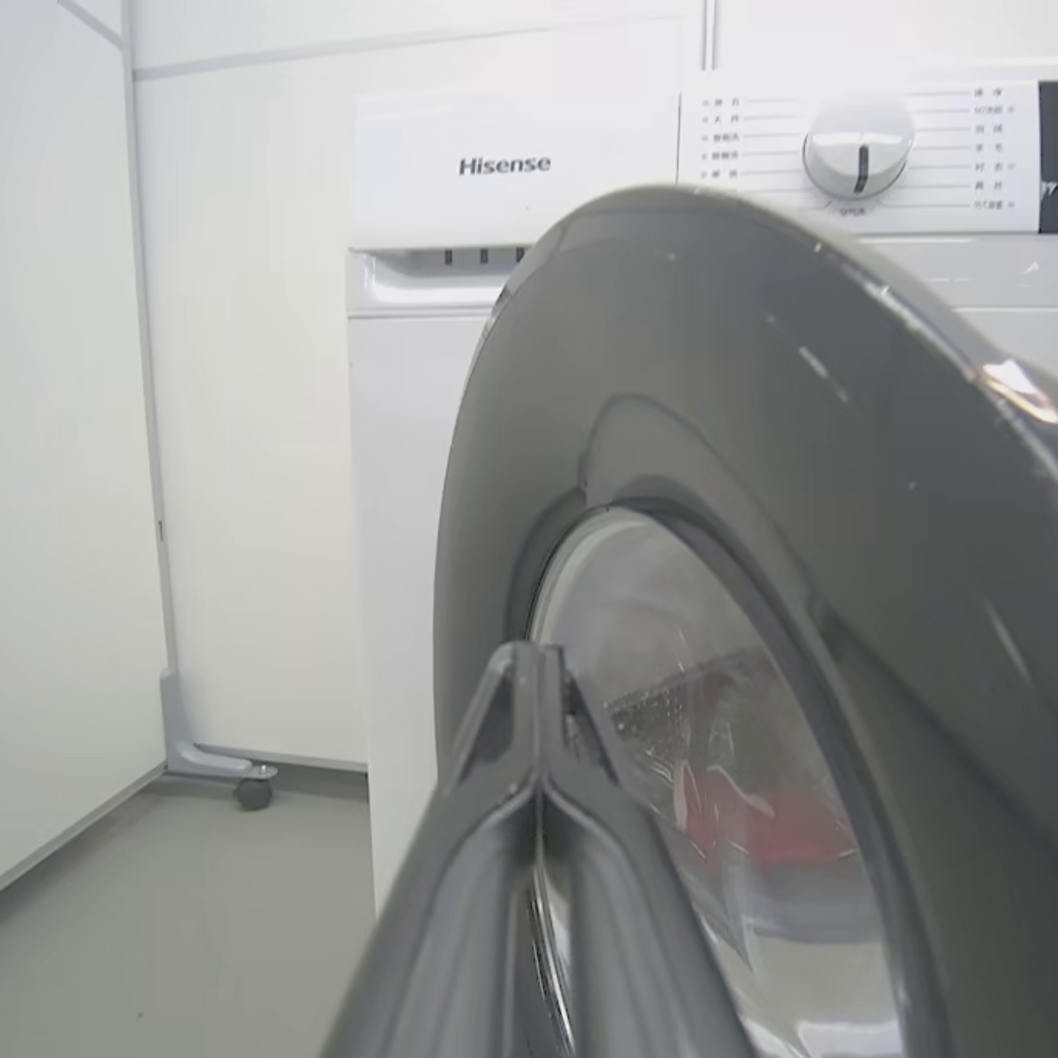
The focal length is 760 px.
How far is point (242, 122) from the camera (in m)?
0.935
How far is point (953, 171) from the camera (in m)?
0.361
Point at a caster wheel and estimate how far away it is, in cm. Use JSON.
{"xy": [252, 791], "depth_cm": 111.8}
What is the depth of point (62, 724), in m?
0.963
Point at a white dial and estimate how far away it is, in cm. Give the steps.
Pixel: (862, 125)
Endpoints: (804, 146), (910, 146)
Span in pixels = 910 - 804 = 106 px
Actual span ≈ 5.0 cm
Depth = focal length · actual span / span in pixels = 760 · 5.0 / 106 = 35.8 cm
